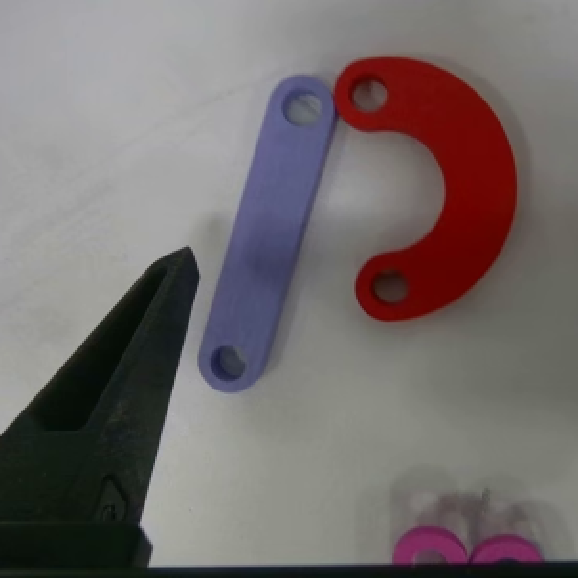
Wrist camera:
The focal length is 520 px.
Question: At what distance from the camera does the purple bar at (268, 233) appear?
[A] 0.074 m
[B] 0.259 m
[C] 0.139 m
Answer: C

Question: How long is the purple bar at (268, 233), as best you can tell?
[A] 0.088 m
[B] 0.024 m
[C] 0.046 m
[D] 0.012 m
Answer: A

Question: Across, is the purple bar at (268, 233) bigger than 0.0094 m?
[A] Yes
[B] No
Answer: A

